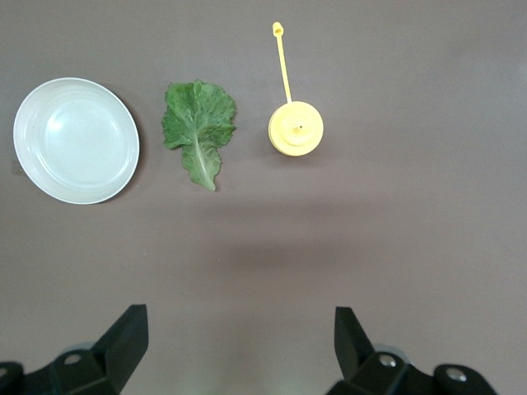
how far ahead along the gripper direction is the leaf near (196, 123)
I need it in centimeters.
36.0 cm
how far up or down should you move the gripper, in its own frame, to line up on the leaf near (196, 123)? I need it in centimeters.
Up 13.8 cm
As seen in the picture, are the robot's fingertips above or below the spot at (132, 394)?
Above
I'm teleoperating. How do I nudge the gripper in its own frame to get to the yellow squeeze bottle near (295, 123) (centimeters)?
Right 4.6 cm / up 12.0 cm / forward 20.3 cm
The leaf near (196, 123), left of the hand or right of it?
Left
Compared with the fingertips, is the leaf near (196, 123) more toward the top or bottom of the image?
Top
